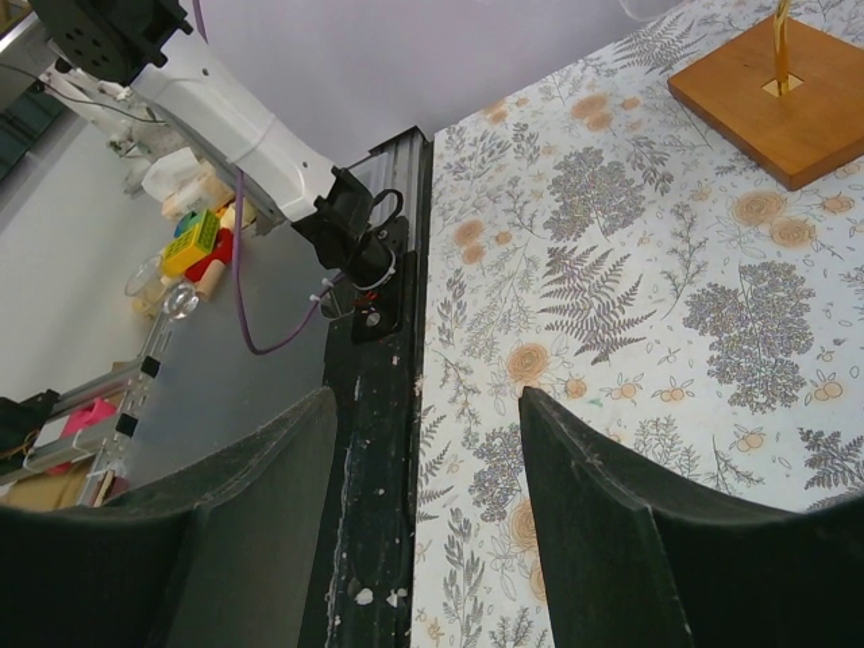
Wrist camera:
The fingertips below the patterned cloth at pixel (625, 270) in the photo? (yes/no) Yes.
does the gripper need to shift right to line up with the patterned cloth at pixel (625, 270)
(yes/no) yes
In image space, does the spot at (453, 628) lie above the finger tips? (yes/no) No.
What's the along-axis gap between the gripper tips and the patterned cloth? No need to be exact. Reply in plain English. The axial distance from the jaws to the patterned cloth is 276 mm.
